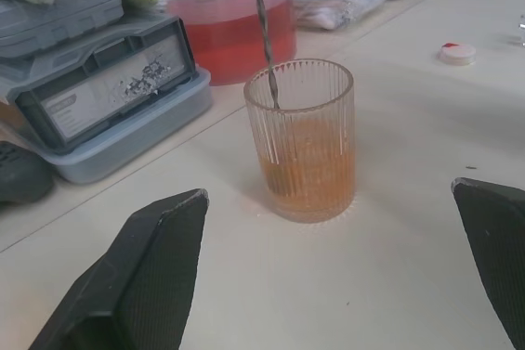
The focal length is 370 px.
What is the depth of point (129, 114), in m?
0.34
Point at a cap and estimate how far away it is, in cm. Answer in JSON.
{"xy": [455, 52], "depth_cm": 40.7}
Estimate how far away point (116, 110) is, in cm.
33.2
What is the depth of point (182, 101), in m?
0.36
